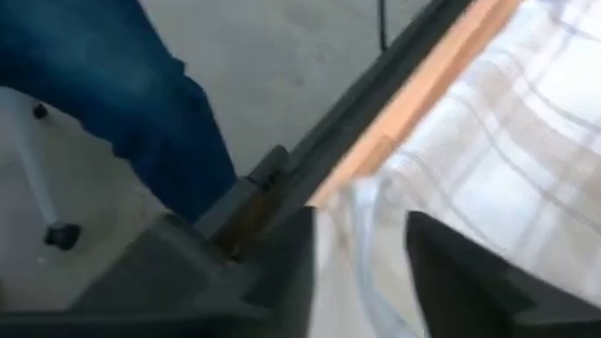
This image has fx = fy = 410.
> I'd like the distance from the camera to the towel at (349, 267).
162 millimeters
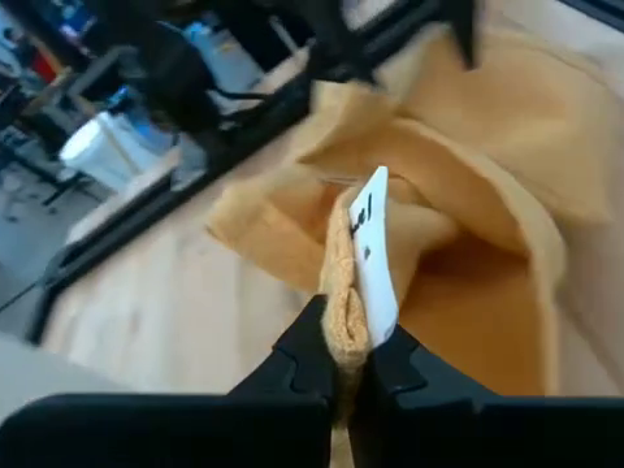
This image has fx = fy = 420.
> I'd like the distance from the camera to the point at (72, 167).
2293 millimeters
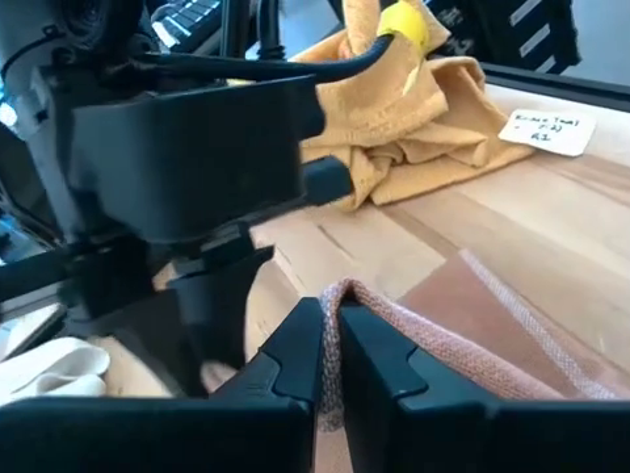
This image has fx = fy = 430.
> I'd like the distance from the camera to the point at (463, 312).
244 millimeters
